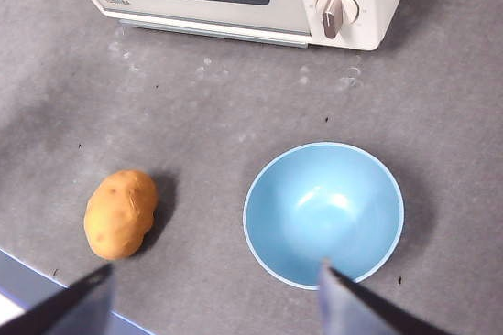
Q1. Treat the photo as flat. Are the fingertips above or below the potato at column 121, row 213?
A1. Below.

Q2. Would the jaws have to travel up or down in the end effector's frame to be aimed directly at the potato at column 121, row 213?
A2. Down.

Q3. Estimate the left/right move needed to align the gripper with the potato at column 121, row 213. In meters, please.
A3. 0.090 meters left.

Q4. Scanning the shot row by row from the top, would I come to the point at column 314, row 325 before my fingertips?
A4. No.

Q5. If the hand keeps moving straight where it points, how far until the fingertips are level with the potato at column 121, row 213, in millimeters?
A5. Approximately 242 millimeters.

